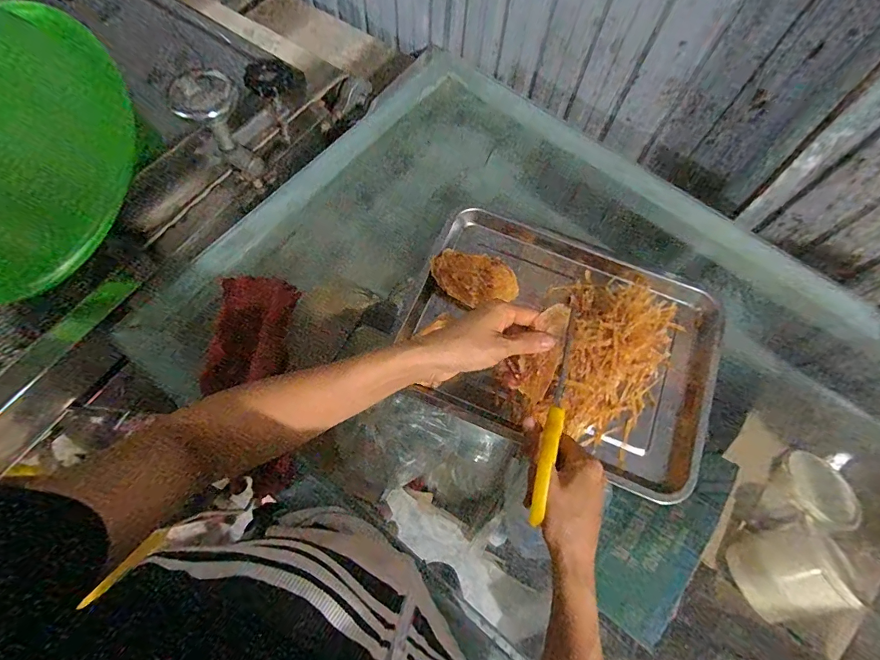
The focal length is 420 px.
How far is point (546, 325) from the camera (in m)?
0.41
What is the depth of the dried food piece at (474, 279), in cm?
55.2
